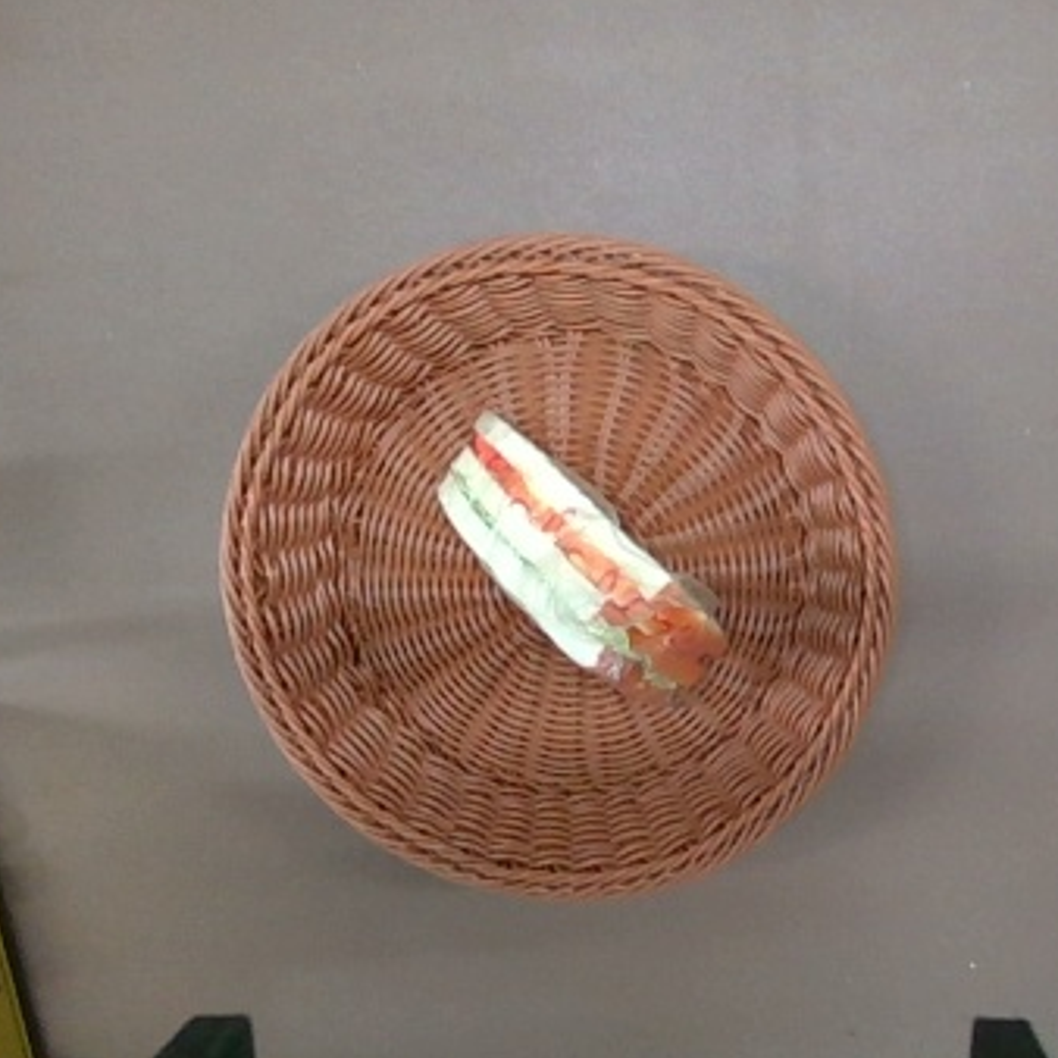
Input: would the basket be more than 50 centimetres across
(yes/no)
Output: No
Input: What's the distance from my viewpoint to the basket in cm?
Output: About 58.3 centimetres
